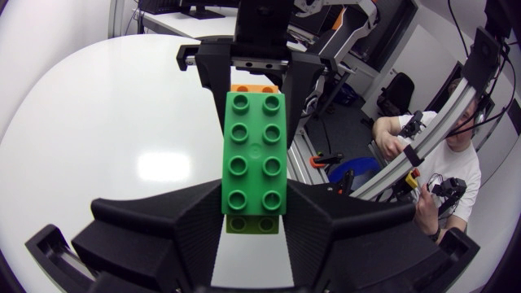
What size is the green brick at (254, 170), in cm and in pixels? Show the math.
Actual size: about 6.4 cm
Edges: (253, 215), (256, 93)
Size in pixels = sqrt((256 - 253)^2 + (215 - 93)^2) = 122 px
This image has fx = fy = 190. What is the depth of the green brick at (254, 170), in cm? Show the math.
Depth = focal length * actual size / size in pixels = 190 * 6.4 / 122 = 10.0 cm
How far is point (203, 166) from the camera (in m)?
0.370
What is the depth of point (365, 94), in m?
3.105
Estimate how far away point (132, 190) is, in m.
0.274
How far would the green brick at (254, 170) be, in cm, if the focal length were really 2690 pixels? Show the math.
Depth = focal length * actual size / size in pixels = 2690 * 6.4 / 122 = 141.1 cm
